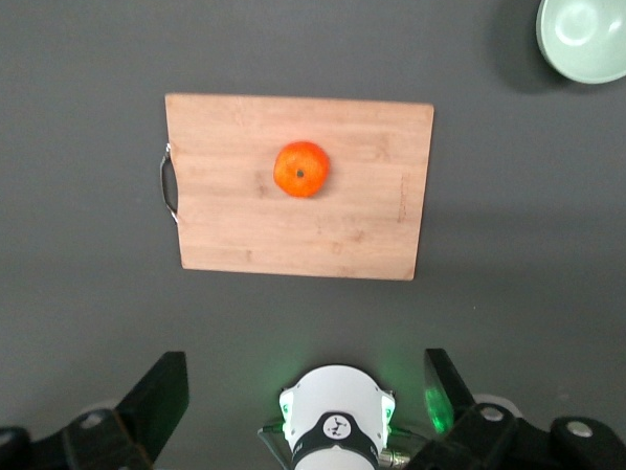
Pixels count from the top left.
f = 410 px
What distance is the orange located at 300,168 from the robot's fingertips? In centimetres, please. about 32.6 centimetres
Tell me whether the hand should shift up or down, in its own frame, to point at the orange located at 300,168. up
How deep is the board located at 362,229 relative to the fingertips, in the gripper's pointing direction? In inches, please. about 15.2 inches
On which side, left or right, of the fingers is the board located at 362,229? right
